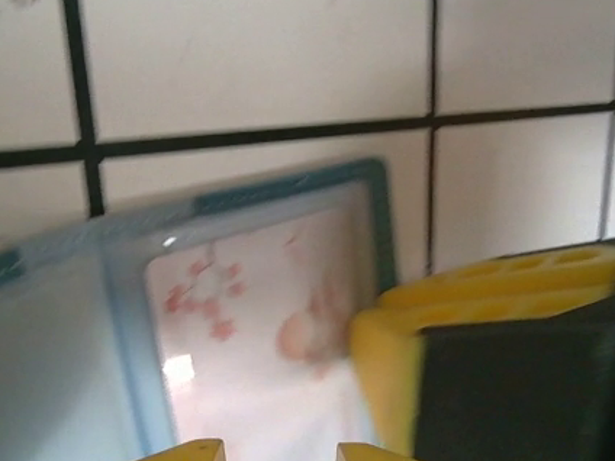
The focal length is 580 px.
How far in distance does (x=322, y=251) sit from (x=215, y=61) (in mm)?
54

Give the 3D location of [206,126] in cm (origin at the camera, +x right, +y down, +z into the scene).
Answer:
(-2.3, -2.3, 13.0)

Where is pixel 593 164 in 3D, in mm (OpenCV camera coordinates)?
(109, -25, 227)

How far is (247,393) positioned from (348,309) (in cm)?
3.7

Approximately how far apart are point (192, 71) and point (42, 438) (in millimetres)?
86

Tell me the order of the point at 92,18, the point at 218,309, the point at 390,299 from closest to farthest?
the point at 92,18 < the point at 218,309 < the point at 390,299

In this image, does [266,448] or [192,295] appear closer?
[192,295]

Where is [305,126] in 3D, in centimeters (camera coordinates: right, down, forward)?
(-0.1, -2.6, 14.6)

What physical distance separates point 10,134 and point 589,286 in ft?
0.409

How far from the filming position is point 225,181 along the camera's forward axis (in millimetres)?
135

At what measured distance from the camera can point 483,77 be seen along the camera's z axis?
182 mm

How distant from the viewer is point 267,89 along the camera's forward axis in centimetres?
13.8

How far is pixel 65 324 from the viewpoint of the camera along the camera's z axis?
4.61 inches

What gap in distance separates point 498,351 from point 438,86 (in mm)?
91

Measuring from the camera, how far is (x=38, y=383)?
115 mm

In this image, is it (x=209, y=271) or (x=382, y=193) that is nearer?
(x=209, y=271)

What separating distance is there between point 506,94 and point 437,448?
0.392 ft

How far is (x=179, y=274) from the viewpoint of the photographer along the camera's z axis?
12.8 cm

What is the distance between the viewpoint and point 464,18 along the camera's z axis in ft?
0.567

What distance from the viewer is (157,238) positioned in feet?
0.412

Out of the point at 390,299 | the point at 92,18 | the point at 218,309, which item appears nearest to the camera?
the point at 92,18

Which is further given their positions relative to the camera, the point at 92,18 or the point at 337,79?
the point at 337,79

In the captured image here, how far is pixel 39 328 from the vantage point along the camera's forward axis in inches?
4.48
